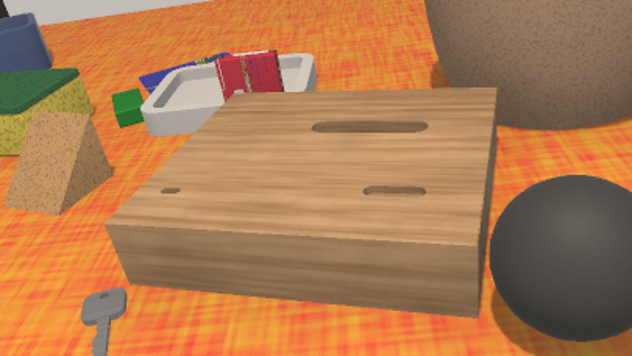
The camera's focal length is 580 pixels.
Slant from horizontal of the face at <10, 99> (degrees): 1
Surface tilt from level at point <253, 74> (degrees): 90
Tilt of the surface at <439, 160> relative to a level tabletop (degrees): 0
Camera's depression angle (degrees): 30
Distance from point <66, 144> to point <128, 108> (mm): 89
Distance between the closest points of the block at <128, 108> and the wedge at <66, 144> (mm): 59
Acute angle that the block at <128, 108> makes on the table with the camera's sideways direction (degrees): 70
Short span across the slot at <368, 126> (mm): 13
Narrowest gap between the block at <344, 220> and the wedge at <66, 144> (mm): 74
